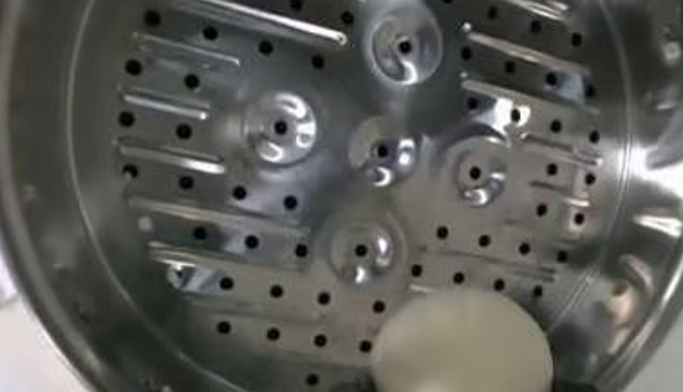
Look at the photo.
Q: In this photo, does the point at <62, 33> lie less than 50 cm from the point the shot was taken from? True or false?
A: True.
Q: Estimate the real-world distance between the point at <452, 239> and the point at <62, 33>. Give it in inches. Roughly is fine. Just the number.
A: 8
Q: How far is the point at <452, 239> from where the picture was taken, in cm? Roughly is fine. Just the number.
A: 32
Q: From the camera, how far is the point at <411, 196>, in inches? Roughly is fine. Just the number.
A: 12
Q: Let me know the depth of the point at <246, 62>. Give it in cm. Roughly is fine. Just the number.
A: 29
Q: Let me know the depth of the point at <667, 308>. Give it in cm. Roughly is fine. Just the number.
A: 26
